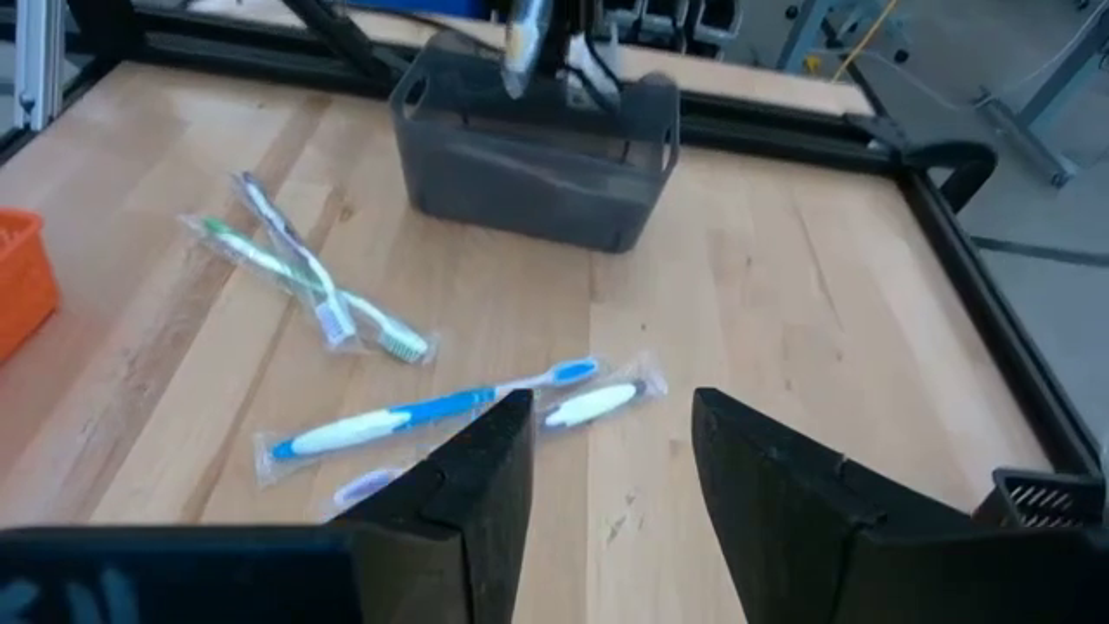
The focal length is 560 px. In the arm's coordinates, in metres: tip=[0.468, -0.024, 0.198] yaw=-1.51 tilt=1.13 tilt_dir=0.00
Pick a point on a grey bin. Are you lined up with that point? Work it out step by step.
Grey bin: pixel (529, 165)
Where the gripper would land if lowered straight down: below the picture
Offset right in the picture ≈ -0.015 m
Offset up in the picture ≈ 0.265 m
Picture right, in the arm's axes = (cos(yaw), sin(yaw)) = (cos(-1.51), sin(-1.51)) = (0.061, -0.998)
Picture up, in the arm's axes = (-sin(yaw), cos(yaw)) = (0.998, 0.061)
Move = offset right × picture right + offset up × picture up = -0.015 × (0.061, -0.998) + 0.265 × (0.998, 0.061) = (0.264, 0.031) m
Target = tip + move = (0.468, -0.024) + (0.264, 0.031) = (0.732, 0.007) m
Length of the move = √(0.264² + 0.031²) = 0.266 m
Lined up (within 0.02 m)? 0.266 ≥ 0.02, so no
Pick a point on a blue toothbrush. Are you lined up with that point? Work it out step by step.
Blue toothbrush: pixel (371, 425)
Where the gripper would land if lowered straight down: below the picture
Offset right in the picture ≈ -0.089 m
Offset up in the picture ≈ 0.102 m
Picture right, in the arm's axes = (cos(yaw), sin(yaw)) = (cos(-1.51), sin(-1.51)) = (0.061, -0.998)
Picture up, in the arm's axes = (-sin(yaw), cos(yaw)) = (0.998, 0.061)
Move = offset right × picture right + offset up × picture up = -0.089 × (0.061, -0.998) + 0.102 × (0.998, 0.061) = (0.096, 0.095) m
Target = tip + move = (0.468, -0.024) + (0.096, 0.095) = (0.564, 0.071) m
Length of the move = √(0.096² + 0.095²) = 0.135 m
Lined up (within 0.02 m)? 0.135 ≥ 0.02, so no
